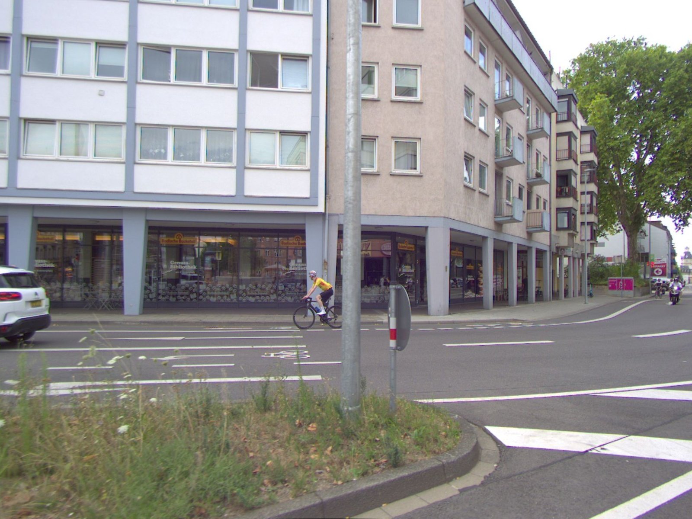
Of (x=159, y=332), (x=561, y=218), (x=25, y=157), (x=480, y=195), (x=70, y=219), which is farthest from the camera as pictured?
(x=561, y=218)

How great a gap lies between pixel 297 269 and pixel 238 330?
7815 millimetres

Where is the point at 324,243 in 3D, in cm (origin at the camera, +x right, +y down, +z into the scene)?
(-81, -59, 1612)

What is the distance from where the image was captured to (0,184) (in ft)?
46.8

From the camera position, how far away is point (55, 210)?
14.9m

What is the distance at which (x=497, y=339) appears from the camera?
9.85 metres

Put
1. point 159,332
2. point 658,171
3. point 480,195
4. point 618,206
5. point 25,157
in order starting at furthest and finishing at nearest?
point 618,206 → point 658,171 → point 480,195 → point 25,157 → point 159,332

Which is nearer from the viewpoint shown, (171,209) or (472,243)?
(171,209)

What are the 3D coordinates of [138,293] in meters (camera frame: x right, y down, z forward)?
(-7.60, 1.18, 15.29)

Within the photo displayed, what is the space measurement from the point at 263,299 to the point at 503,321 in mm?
9842

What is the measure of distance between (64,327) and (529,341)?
34.7 feet

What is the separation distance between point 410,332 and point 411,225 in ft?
24.1

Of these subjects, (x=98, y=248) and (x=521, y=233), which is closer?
(x=98, y=248)

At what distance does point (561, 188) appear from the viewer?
103 ft

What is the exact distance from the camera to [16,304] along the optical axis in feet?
26.3

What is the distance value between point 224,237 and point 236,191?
8.24 metres

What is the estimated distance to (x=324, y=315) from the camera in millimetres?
13118

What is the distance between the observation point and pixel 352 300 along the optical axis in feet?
12.4

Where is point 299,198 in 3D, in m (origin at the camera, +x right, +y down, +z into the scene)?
(-1.72, -2.17, 15.64)

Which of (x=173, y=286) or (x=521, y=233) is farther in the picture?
(x=521, y=233)

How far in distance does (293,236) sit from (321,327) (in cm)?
749

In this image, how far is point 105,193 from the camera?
580 inches

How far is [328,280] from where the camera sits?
13.1 meters
